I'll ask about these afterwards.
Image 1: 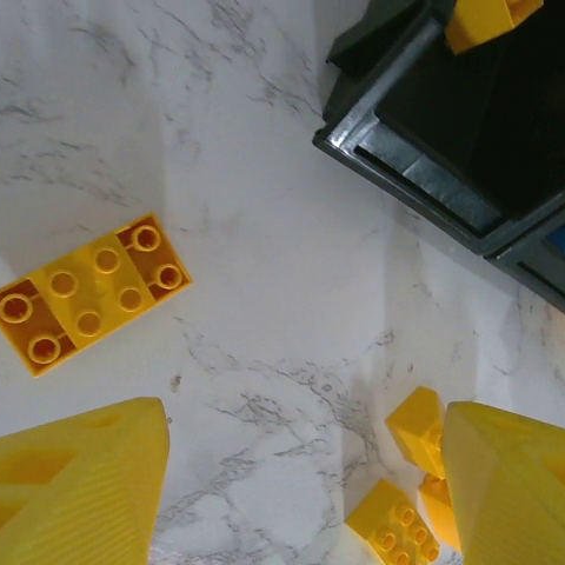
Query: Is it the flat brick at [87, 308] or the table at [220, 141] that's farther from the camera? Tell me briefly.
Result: the table
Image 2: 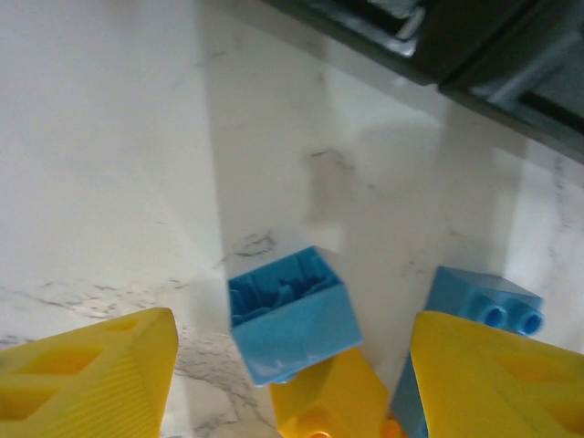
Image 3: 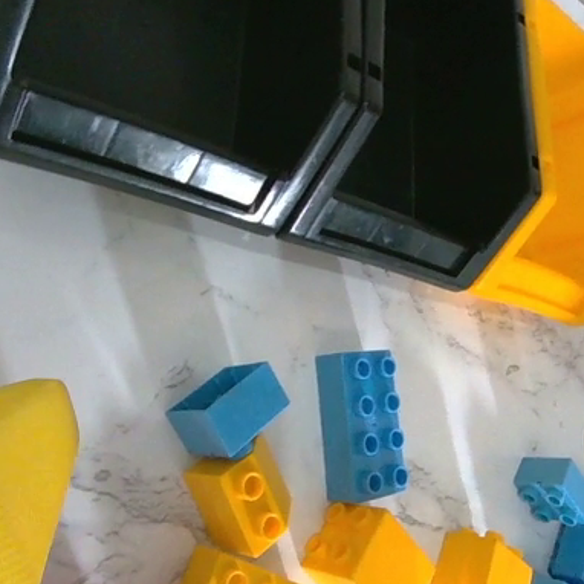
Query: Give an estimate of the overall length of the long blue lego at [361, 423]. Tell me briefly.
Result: close to 6.1 cm
